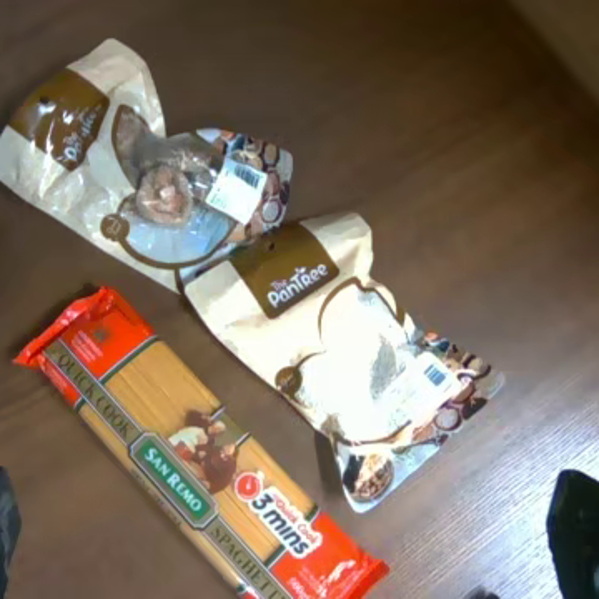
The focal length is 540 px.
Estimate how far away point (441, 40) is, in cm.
53.4
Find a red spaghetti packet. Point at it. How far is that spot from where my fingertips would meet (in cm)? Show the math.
Where the fingertips would meet: at (283, 497), depth ≈ 9.5 cm
Red spaghetti packet: at (273, 543), depth ≈ 38.7 cm
Forward = object depth − fingertip depth = 38.7 − 9.5 = 29.2 cm
Right of the fingertips ≈ -0.8 cm
Down from the fingertips ≈ 14.1 cm
Straight-line distance = √(forward² + right² + down²) = √(29.2² + (-0.8)² + 14.1²) = 32.4 cm
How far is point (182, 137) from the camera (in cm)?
44.9
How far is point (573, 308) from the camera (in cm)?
47.2
